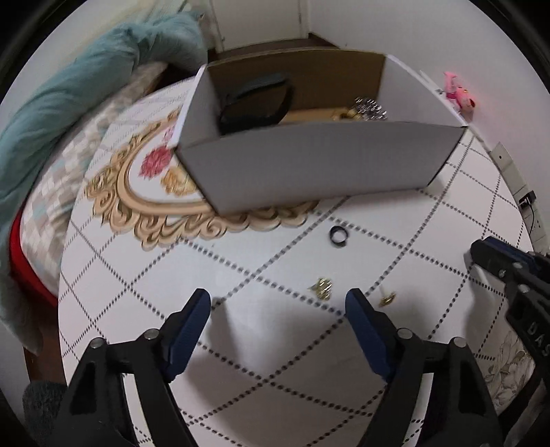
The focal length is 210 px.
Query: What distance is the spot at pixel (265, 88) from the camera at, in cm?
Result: 13.5 cm
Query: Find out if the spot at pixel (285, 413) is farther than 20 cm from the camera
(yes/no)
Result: no
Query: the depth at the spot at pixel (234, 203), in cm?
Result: 14.0 cm
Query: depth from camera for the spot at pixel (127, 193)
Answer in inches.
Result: 7.0 in
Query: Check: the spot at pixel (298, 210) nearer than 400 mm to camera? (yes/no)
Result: yes
